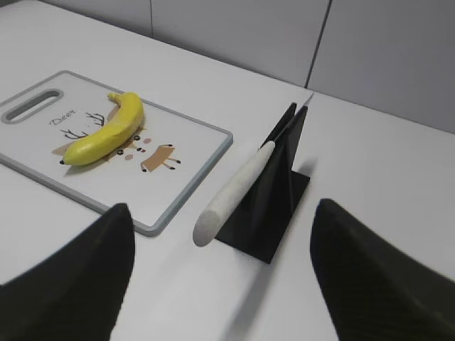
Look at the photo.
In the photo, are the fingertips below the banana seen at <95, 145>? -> yes
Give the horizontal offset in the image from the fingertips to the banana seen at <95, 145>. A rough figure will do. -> 17 centimetres left
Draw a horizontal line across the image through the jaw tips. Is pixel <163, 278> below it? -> yes
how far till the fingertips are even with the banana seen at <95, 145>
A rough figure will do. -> 35 centimetres
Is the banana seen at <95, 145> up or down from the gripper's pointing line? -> down
